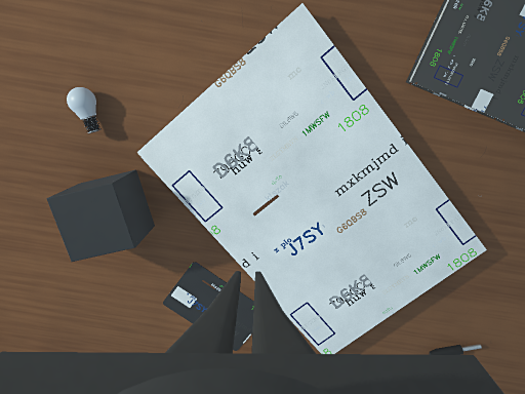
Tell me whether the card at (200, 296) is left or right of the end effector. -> left
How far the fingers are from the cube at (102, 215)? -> about 15.5 centimeters
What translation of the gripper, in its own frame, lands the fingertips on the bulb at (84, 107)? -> 13.1 centimeters left, 7.0 centimeters up, 14.2 centimeters forward
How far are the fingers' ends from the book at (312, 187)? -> about 14.7 centimeters
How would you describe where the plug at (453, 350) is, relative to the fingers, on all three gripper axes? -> 18.4 centimeters right, 15.1 centimeters down, 14.3 centimeters forward
